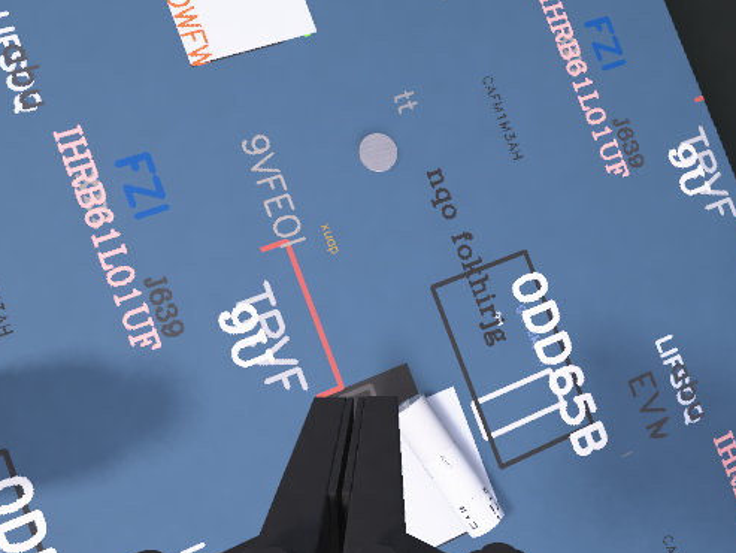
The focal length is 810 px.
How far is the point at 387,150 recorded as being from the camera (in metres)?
0.382

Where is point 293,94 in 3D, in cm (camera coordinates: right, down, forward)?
(-3.4, -8.4, 37.9)

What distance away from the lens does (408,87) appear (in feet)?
1.279

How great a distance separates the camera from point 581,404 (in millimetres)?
386

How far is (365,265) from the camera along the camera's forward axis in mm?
375

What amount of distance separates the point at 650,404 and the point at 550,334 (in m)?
0.063

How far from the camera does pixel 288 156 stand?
1.231 ft

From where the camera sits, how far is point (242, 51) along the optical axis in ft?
1.238

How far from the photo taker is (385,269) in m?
0.377

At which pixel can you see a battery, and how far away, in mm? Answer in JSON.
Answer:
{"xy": [448, 467], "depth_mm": 353}

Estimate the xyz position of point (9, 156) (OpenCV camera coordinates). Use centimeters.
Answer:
(-15.0, -5.1, 35.4)

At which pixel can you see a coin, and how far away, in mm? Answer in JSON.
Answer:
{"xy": [378, 153], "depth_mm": 381}

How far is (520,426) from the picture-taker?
37.9 centimetres
